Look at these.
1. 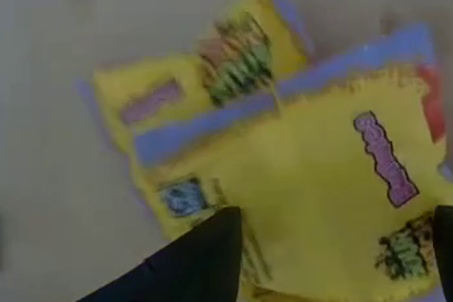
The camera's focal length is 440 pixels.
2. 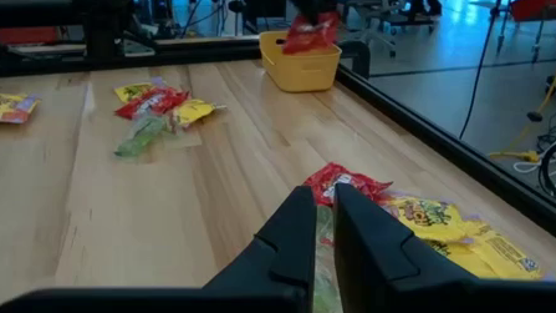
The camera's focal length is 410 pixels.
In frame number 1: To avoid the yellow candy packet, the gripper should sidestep right.
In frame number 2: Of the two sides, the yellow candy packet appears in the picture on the right.
